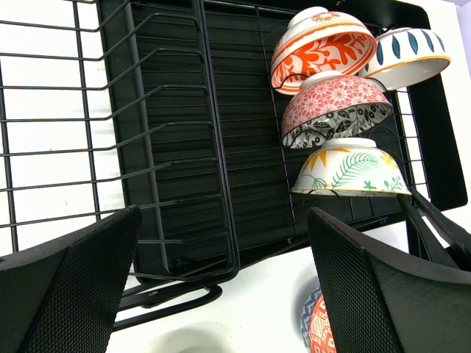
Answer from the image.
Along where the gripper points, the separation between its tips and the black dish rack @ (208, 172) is 0.131 m.
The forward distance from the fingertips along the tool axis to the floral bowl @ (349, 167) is 0.093 m.
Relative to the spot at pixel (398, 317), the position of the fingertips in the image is higher.
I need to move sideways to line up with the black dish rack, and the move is 0.025 m to the left.
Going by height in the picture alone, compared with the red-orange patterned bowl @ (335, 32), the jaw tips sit lower.
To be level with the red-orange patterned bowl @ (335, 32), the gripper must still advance 0.194 m.
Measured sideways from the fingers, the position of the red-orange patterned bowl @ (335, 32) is 0.098 m to the right.
